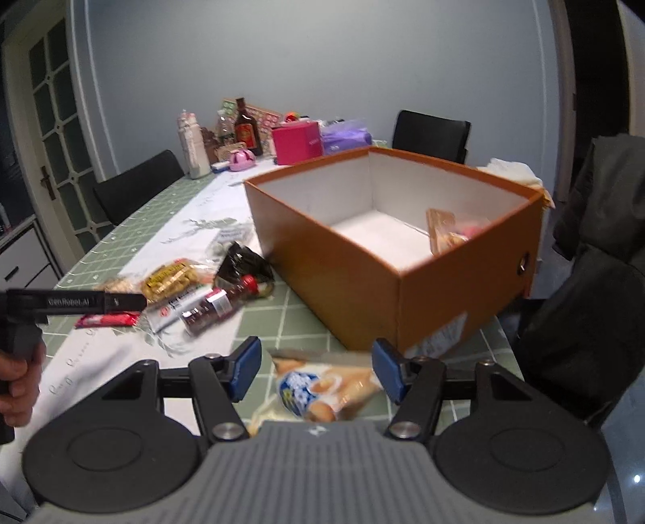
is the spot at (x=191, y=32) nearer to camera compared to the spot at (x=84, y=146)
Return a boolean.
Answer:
True
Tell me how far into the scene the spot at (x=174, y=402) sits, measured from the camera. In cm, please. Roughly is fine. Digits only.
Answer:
24
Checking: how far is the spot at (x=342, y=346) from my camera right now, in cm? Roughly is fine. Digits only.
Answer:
27
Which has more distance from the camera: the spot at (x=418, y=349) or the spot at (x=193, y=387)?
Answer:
spot at (x=418, y=349)
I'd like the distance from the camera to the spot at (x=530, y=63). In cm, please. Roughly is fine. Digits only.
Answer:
81
